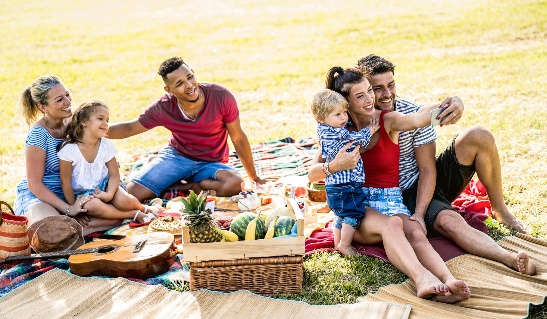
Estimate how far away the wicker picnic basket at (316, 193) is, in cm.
485.5
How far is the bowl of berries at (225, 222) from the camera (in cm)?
365.0
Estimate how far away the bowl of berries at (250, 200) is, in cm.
477.0
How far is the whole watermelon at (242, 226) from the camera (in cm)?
330.9
